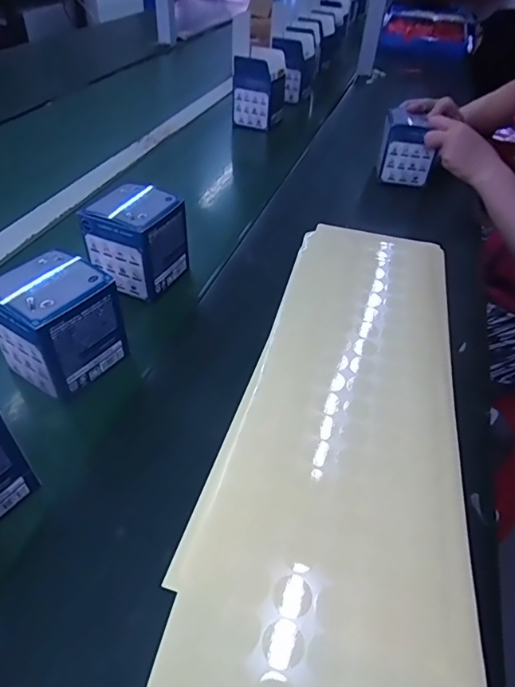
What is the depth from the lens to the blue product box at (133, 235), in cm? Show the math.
Opposite edges: (134, 183), (134, 298)
Real size across the line of sight ≈ 12.8 cm
Size in the image = 298 − 183 = 115 px
Focal length ≈ 460 px
Distance from the camera = focal length × real size ÷ size in the image = 460 × 12.8 ÷ 115 = 51.2 cm
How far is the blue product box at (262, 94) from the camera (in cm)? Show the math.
Opposite edges: (260, 47), (260, 131)
Real size across the line of sight ≈ 16.7 cm
Size in the image = 131 − 47 = 84 px
Distance from the camera = focal length × real size ÷ size in the image = 460 × 16.7 ÷ 84 = 91.5 cm
